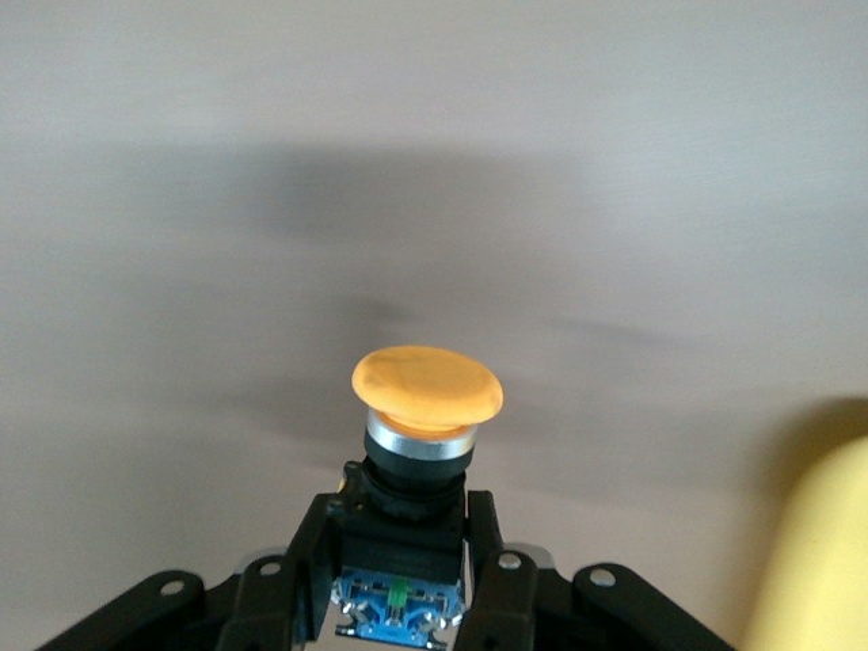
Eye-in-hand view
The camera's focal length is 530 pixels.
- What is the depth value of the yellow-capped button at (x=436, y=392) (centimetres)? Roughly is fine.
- around 13 cm
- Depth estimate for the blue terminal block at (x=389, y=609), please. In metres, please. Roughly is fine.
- around 0.14 m
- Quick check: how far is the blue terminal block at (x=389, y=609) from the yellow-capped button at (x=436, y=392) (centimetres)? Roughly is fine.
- around 6 cm
